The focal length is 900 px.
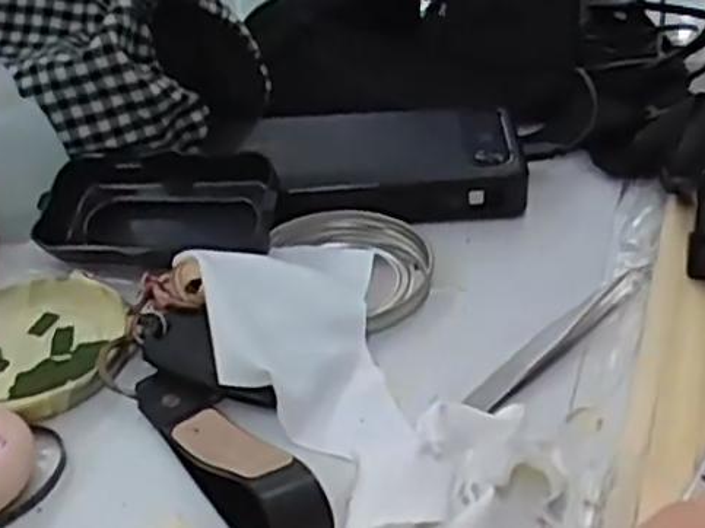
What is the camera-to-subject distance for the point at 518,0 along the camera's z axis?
1.621 feet

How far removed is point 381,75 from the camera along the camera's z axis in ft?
1.687

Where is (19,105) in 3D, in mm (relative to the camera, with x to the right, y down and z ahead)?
(-149, -71, 402)

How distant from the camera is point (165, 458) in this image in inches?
12.27

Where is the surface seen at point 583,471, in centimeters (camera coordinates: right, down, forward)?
(7.5, 6.8, 29.6)

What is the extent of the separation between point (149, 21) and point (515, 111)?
0.201 m

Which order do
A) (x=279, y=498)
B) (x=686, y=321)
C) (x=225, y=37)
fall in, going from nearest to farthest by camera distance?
1. (x=279, y=498)
2. (x=686, y=321)
3. (x=225, y=37)

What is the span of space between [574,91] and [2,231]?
0.972 feet

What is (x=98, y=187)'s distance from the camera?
0.424m

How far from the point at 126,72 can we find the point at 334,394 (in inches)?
7.76

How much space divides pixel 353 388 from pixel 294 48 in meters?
0.241

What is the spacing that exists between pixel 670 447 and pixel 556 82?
24.0cm

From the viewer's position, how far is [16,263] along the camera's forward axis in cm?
41.5

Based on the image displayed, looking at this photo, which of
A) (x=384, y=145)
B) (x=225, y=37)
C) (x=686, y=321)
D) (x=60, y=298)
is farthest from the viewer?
(x=225, y=37)

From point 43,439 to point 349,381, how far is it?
0.111 meters

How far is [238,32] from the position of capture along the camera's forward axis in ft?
1.572

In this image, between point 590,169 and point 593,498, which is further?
point 590,169

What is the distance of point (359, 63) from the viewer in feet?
1.685

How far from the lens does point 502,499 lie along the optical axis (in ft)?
0.927

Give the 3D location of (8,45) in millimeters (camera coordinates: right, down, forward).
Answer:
(-177, -112, 460)

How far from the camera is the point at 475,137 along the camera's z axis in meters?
0.434

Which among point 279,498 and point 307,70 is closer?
point 279,498

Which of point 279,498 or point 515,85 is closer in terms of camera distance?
point 279,498
